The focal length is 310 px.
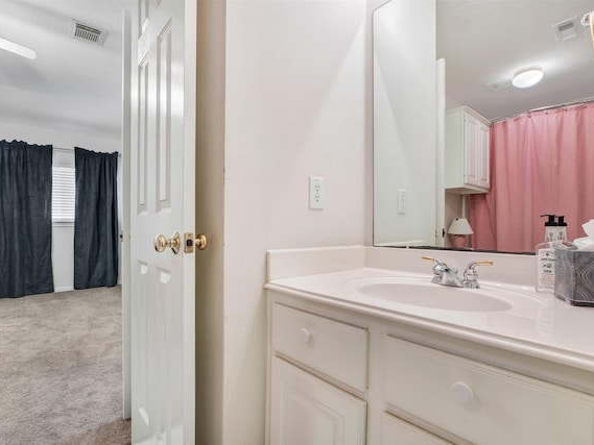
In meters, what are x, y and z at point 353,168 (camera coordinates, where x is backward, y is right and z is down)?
(-1.36, 0.25, -0.24)

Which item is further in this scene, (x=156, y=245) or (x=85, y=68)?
(x=85, y=68)

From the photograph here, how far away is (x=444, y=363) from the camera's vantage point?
0.59 metres

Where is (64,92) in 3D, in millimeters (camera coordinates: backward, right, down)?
(-3432, -2614, -1464)

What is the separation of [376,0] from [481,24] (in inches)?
20.0

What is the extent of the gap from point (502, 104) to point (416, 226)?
1.79 ft

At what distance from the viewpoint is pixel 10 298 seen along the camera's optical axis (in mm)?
3988

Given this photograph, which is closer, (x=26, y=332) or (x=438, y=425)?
(x=438, y=425)

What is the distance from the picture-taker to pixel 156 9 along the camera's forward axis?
3.53 ft

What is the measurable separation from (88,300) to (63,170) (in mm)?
2036

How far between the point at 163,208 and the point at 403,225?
38.7 inches

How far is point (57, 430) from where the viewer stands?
146 centimetres

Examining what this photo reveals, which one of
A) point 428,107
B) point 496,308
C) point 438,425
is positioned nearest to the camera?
point 438,425

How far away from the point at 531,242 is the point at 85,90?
422 centimetres

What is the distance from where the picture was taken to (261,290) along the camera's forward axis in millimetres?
1010

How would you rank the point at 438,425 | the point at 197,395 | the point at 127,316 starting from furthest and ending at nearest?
the point at 127,316 > the point at 197,395 > the point at 438,425

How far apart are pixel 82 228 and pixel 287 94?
15.9ft

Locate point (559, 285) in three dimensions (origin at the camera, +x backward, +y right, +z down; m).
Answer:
(-0.80, 0.68, 0.16)

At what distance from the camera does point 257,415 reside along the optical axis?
3.29ft

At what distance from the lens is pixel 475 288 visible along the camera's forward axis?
96 cm

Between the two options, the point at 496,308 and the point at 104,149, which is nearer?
the point at 496,308

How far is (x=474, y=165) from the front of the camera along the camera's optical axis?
1.18 meters

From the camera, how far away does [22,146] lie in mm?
4158
